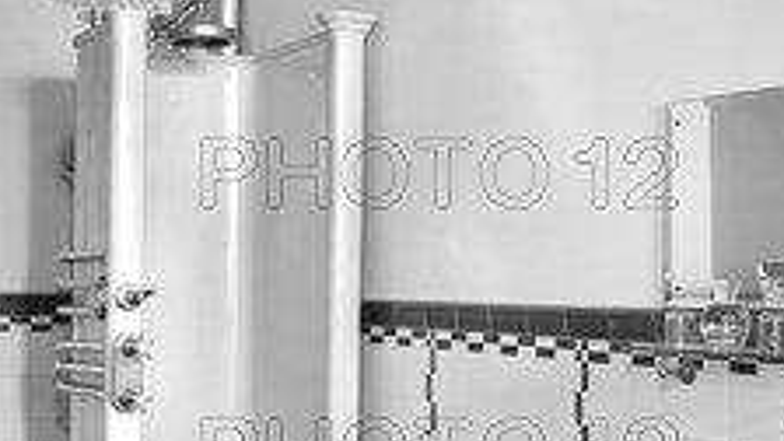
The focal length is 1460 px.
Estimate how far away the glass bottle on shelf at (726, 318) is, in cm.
288.1
